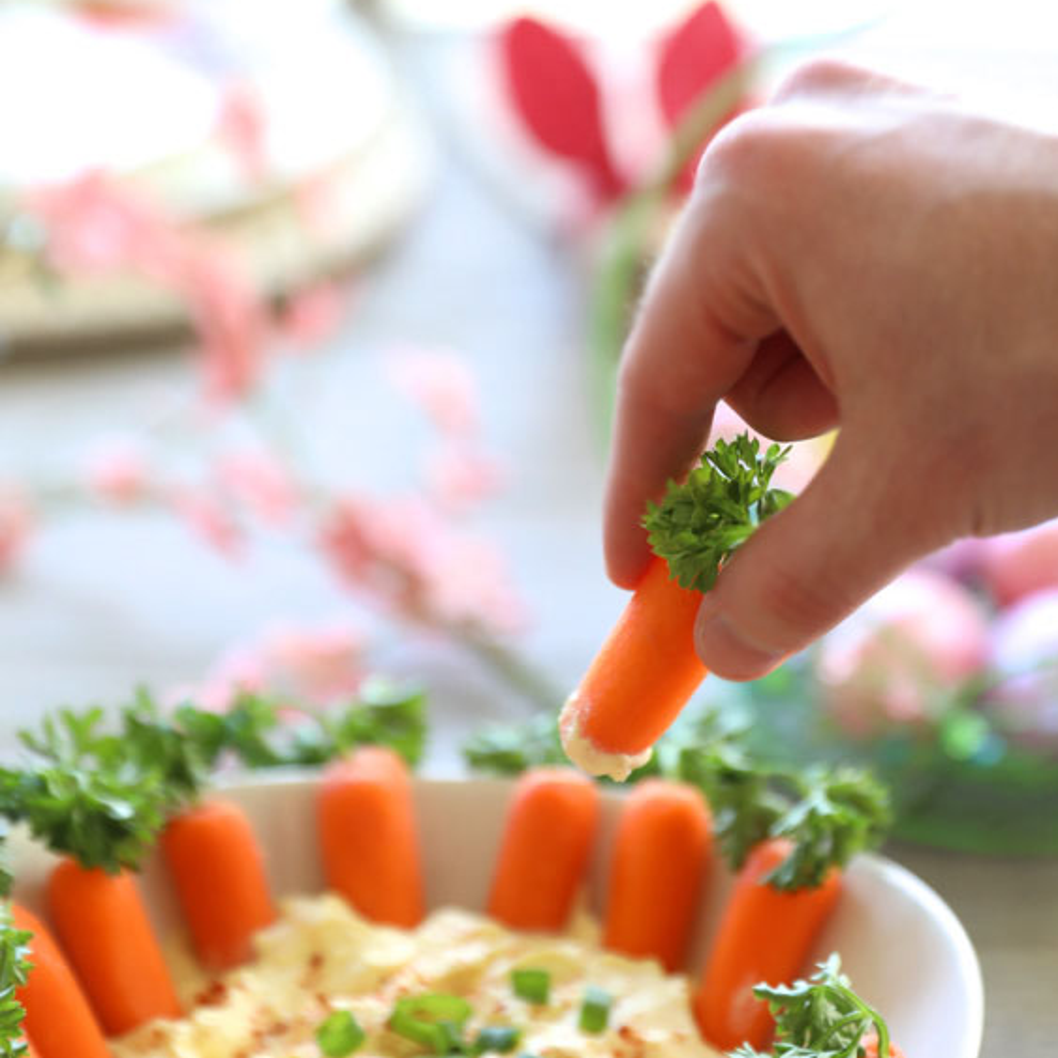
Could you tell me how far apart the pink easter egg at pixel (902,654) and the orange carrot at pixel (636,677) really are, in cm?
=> 19.0cm
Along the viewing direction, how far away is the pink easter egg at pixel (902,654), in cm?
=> 73.7cm
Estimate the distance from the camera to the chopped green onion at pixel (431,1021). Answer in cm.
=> 61.2cm
